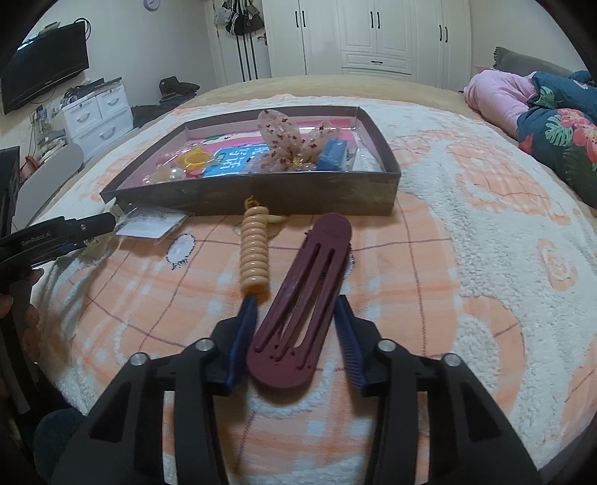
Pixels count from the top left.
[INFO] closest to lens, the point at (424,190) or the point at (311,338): The point at (311,338).
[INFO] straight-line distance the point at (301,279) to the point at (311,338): 0.033 meters.
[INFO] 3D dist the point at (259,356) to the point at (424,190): 0.198 meters.
